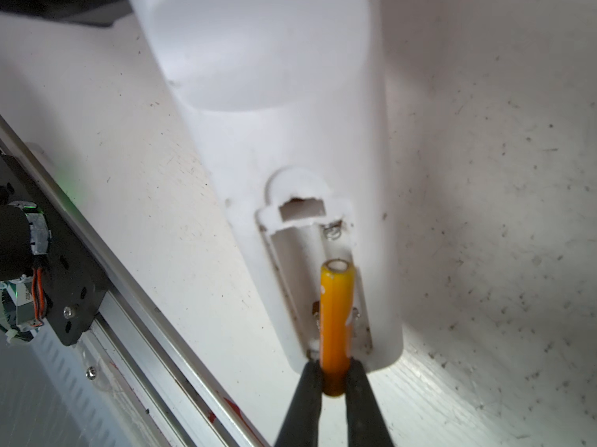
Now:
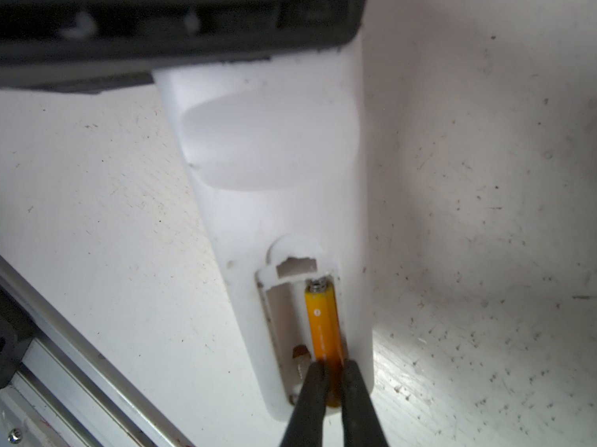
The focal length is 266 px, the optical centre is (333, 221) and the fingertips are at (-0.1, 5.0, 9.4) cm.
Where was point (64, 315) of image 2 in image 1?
[131, 272]
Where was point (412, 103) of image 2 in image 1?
[450, 44]
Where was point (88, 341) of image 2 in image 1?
[147, 295]
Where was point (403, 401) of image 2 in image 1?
[438, 369]
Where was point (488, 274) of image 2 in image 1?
[541, 226]
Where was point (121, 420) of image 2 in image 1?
[171, 368]
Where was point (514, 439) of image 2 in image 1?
[576, 424]
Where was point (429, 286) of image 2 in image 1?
[469, 241]
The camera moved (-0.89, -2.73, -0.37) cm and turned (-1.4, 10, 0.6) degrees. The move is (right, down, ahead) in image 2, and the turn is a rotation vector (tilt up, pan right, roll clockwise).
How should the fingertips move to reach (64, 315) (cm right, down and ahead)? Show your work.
In image 1: (131, 272)
Lens distortion: small
Corrected for the turn = (131, 272) rotated by (1.4, -10, -0.6) degrees = (48, 276)
Disparity in y = 276 - 315 = -39 px
Pixels from centre = 276 - 221 = 55 px
Depth = (focal length × move down - pixels from centre × move ahead) / disparity = (266 × (-2.73) - 55 × (-0.37)) / (-39) = (-726.18 - (-20.35)) / (-39) = -705.83 / (-39) = 18.1 cm
Right of the camera ≈ -18.4 cm
Down from the camera ≈ 6.0 cm
From the fingertips = (right, down, depth) - fingertips = (-18.4, 6.0, 18.1) - (-0.1, 5.0, 9.4) = (-18.3, 1.0, 8.7) cm
Between the fingers? no
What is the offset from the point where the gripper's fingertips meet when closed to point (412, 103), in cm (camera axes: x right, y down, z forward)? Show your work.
In image 1: (450, 44)
Lens distortion: small
Corrected for the turn = (450, 44) rotated by (1.4, -10, -0.6) degrees = (398, 44)
Disparity in y = 44 - 103 = -59 px
Pixels from centre = 44 - 221 = -177 px
Depth = (focal length × move down - pixels from centre × move ahead) / disparity = (266 × (-2.73) - (-177) × (-0.37)) / (-59) = (-726.18 - 65.49) / (-59) = -791.67 / (-59) = 13.4 cm
Right of the camera ≈ 4.0 cm
Down from the camera ≈ -5.6 cm
From the fingertips = (right, down, depth) - fingertips = (4.0, -5.6, 13.4) - (-0.1, 5.0, 9.4) = (4.1, -10.6, 4.0) cm
Between the fingers? no
